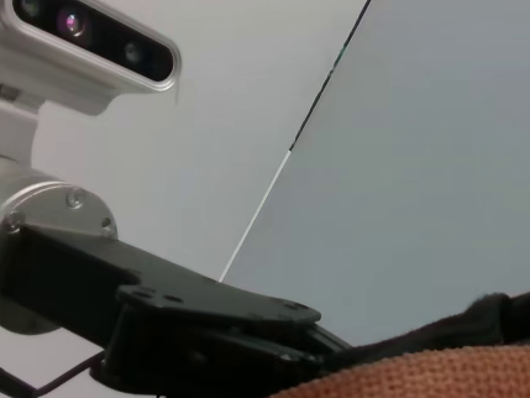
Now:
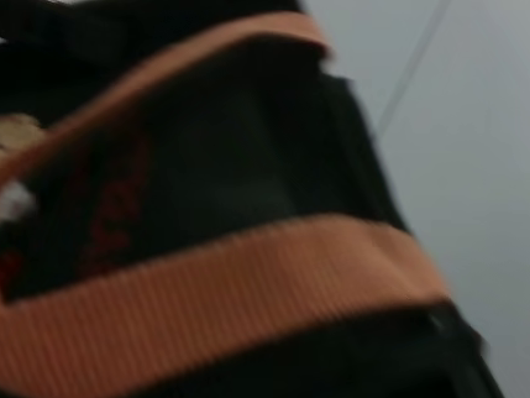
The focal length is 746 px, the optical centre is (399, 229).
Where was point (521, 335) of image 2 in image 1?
out of view
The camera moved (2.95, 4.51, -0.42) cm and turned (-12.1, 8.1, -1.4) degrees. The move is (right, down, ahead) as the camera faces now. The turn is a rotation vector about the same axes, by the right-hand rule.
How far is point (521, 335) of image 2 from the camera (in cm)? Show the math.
In image 1: out of view, so can't triangulate
Depth by eye ≈ 53.2 cm
